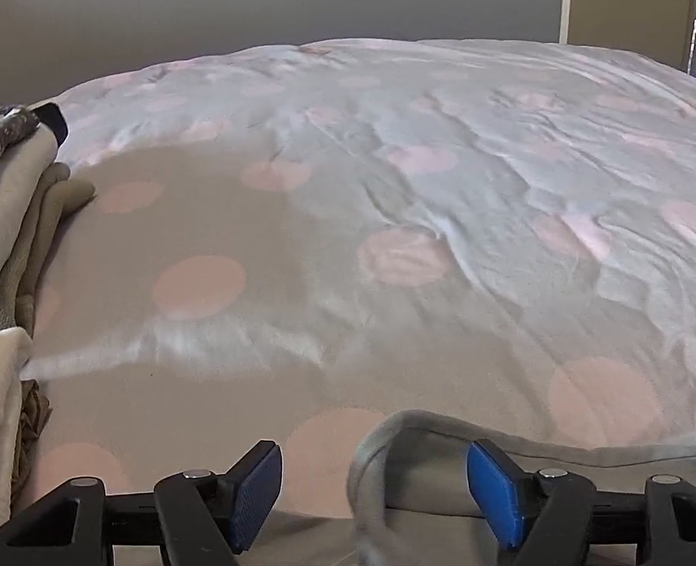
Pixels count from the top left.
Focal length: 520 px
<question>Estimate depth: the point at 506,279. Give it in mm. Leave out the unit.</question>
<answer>357</answer>
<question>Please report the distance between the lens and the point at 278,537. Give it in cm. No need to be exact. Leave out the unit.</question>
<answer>21</answer>
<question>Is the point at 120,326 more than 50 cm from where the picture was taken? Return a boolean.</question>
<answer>False</answer>
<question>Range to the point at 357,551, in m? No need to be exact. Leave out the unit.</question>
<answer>0.20</answer>
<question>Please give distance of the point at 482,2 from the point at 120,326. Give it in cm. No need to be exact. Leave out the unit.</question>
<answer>185</answer>
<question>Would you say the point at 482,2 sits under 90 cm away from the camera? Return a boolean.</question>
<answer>False</answer>
